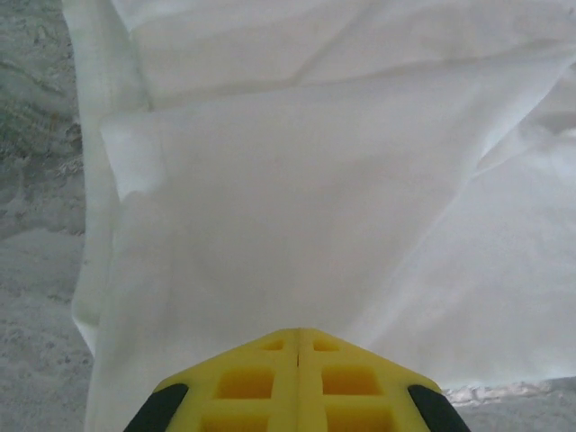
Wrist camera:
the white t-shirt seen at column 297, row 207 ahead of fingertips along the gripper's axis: 76 mm.
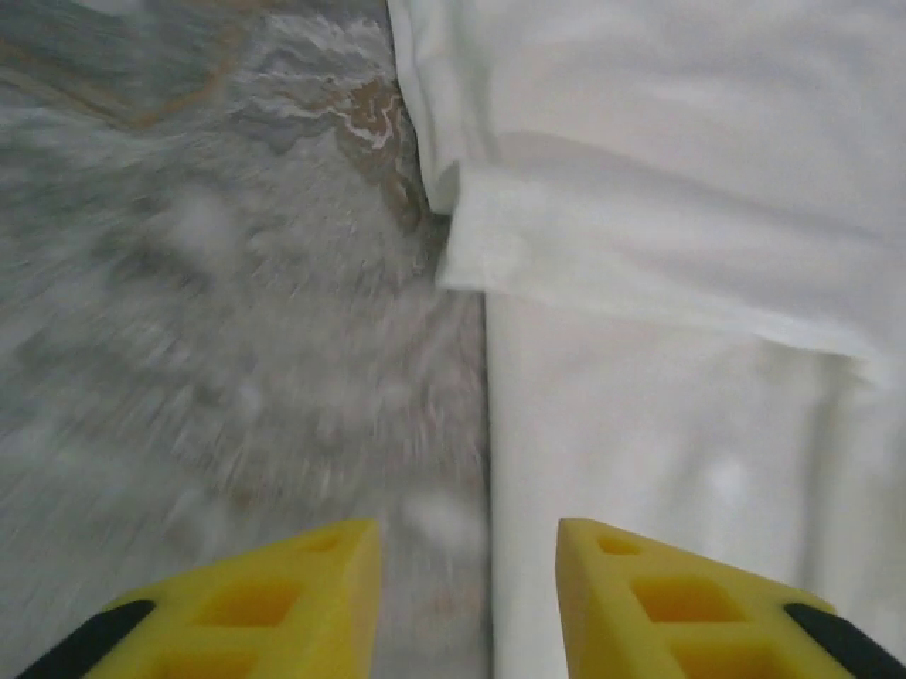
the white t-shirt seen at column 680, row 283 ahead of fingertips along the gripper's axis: 119 mm.
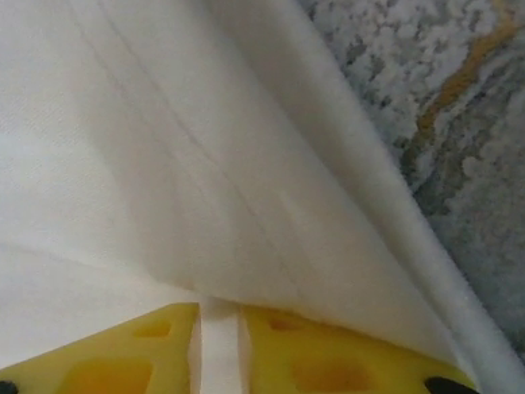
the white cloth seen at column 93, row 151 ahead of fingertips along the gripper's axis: 20 mm.
